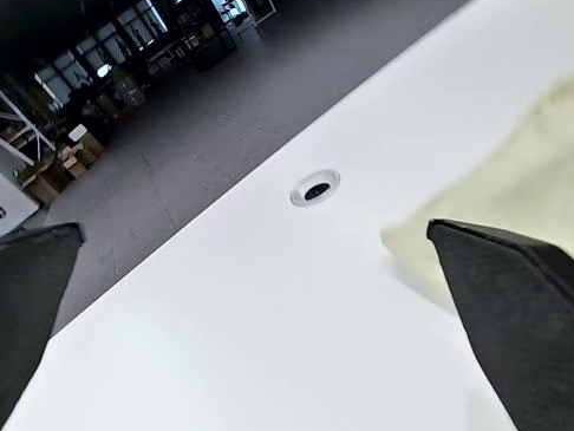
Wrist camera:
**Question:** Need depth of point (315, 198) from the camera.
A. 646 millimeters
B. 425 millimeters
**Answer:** B. 425 millimeters

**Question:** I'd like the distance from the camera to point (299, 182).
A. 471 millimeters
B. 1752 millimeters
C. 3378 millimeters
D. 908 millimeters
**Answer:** A. 471 millimeters

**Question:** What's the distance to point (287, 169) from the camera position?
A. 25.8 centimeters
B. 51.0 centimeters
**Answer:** B. 51.0 centimeters

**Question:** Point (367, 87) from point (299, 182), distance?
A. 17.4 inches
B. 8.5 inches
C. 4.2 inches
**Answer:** B. 8.5 inches

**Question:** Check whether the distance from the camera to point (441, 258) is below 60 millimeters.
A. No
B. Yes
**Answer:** A. No

